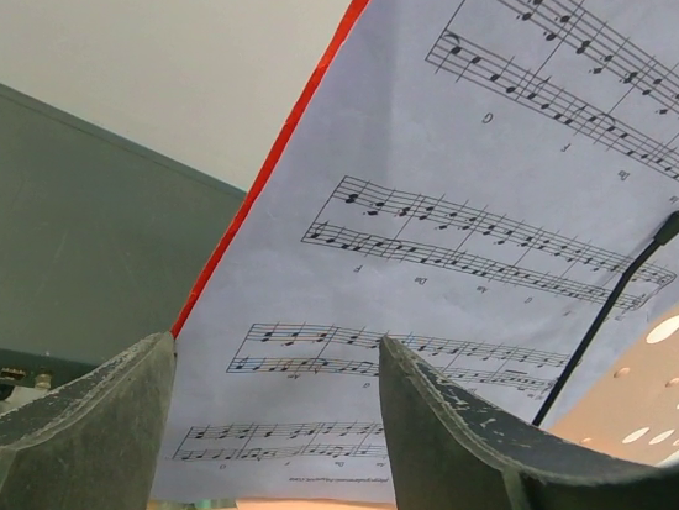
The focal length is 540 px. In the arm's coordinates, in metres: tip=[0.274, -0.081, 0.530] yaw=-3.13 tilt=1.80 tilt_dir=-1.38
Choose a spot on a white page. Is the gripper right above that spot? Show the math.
White page: at (466, 137)
Going straight down, the gripper lands at: (274, 346)
Gap right in the picture ≈ 0.002 m
Gap up in the picture ≈ 0.007 m
Picture right, in the arm's axes = (cos(yaw), sin(yaw)) = (cos(-3.13), sin(-3.13)) = (-1.000, -0.012)
Picture up, in the arm's axes = (-sin(yaw), cos(yaw)) = (0.012, -1.000)
Move = gap right × picture right + gap up × picture up = 0.002 × (-1.000, -0.012) + 0.007 × (0.012, -1.000) = (-0.002, -0.007) m
Target = tip + move = (0.274, -0.081) + (-0.002, -0.007) = (0.272, -0.088) m
Distance to move = √((-0.002)² + (-0.007)²) = 0.007 m
Lined up (within 0.02 m)? 0.007 < 0.02, so yes
